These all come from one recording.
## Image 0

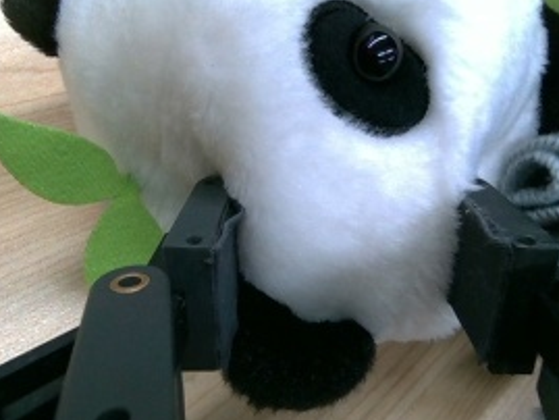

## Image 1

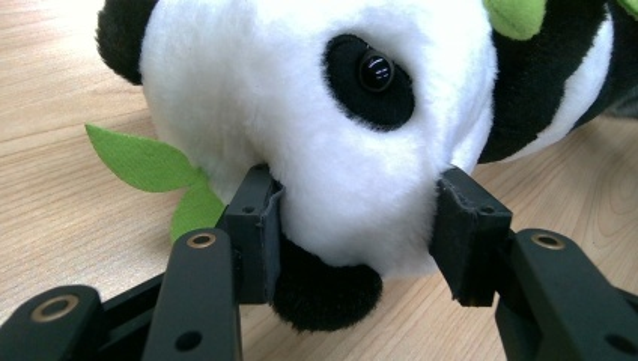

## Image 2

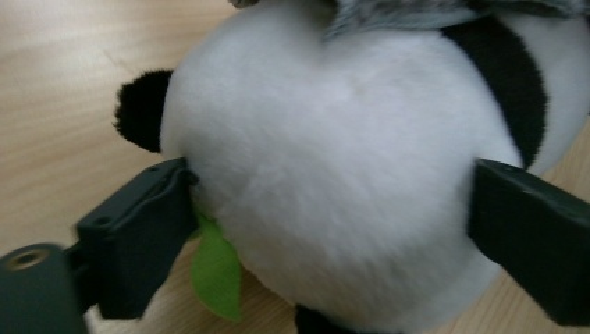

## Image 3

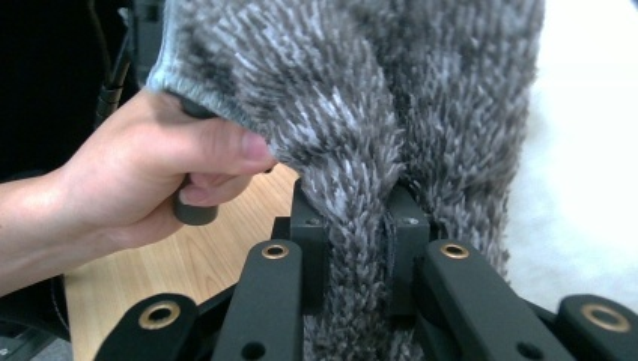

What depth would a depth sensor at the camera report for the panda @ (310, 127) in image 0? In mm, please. 98 mm
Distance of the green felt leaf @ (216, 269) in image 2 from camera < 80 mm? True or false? false
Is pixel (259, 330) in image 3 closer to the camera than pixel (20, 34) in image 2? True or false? true
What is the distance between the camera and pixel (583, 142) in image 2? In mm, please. 347 mm
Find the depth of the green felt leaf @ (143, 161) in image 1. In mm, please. 123 mm
